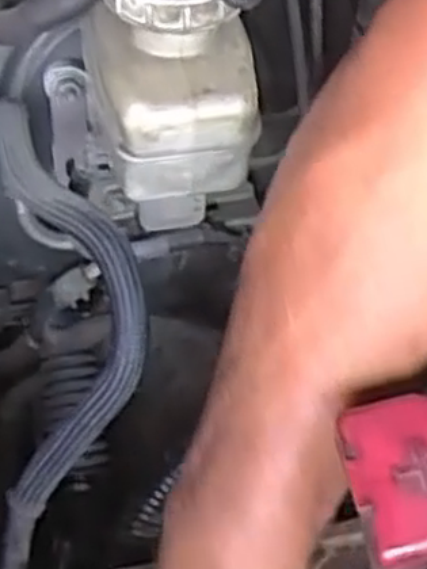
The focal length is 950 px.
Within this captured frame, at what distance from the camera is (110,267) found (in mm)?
410

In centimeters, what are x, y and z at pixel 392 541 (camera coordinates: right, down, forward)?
(5.3, 7.5, 29.1)

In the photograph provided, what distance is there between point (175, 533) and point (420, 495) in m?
0.105

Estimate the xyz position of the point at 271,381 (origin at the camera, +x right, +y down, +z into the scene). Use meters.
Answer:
(0.020, 0.033, 0.335)

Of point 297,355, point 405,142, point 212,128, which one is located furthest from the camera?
point 212,128

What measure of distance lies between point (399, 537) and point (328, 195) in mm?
106

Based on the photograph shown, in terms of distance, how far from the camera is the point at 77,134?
487 millimetres

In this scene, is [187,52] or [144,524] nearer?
[187,52]

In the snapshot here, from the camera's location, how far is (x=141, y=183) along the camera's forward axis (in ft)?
1.250

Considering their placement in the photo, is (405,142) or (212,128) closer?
(405,142)

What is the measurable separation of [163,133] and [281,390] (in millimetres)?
107

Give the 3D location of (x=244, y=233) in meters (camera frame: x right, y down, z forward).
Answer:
(0.017, -0.028, 0.522)

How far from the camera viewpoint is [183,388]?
59.9cm

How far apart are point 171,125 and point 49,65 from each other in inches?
5.46

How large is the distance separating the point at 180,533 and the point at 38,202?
5.94 inches

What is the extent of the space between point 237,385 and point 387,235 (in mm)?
80

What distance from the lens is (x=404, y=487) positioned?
0.973 ft

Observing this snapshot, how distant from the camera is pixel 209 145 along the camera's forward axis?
0.370m

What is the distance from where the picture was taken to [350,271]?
0.314 meters

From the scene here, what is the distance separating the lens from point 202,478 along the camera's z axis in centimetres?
35.6

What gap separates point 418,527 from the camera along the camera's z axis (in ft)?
0.957

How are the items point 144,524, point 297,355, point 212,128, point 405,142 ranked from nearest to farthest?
point 405,142
point 297,355
point 212,128
point 144,524

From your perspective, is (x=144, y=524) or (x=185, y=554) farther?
(x=144, y=524)
